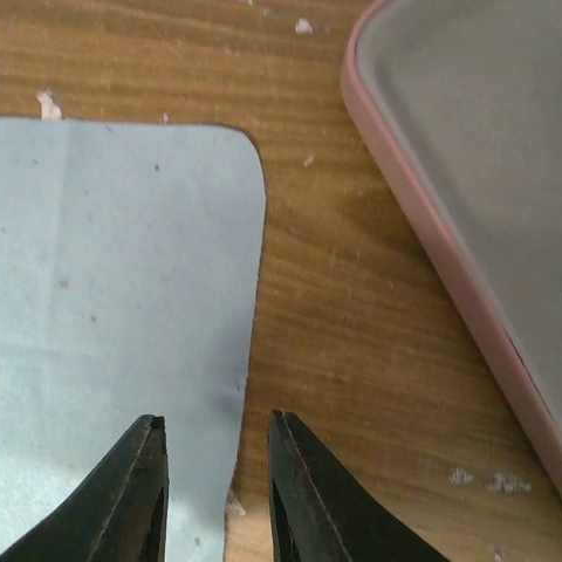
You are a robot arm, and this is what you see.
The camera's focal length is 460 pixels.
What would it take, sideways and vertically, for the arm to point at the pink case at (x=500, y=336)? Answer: Right 5.9 centimeters; up 2.0 centimeters
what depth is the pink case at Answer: 9.4 centimeters
